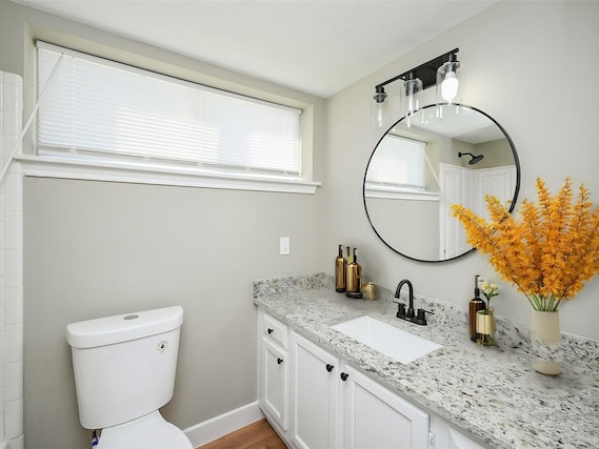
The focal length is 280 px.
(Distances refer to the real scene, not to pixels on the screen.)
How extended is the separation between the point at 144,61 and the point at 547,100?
1916 mm

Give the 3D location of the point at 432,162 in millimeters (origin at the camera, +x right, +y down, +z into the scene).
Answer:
(694, -327, 1535)

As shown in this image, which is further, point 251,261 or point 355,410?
point 251,261

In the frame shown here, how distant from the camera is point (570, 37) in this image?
1108 mm

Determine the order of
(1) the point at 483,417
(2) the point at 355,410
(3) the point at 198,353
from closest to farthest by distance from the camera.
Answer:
(1) the point at 483,417
(2) the point at 355,410
(3) the point at 198,353

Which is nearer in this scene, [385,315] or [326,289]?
[385,315]

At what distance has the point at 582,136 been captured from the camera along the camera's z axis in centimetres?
108

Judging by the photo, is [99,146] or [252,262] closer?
[99,146]

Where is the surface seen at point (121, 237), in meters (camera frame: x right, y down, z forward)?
(-0.95, 0.07, 1.45)

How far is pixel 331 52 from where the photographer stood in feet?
5.27

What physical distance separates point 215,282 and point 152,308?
377 mm

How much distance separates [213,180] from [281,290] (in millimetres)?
883

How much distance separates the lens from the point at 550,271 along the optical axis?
99 centimetres

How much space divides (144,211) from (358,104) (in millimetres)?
1518

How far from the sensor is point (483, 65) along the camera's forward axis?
1.34m

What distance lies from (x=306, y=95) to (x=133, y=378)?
206cm

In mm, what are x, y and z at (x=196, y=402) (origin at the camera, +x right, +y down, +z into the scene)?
(-633, 1084, 1688)

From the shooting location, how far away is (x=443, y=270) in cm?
149

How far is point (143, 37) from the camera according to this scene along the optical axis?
145 cm

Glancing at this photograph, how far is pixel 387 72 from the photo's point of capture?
1744 millimetres

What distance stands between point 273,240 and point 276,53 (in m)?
1.15

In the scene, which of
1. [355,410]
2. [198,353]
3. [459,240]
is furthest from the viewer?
[198,353]

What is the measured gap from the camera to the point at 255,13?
4.27ft
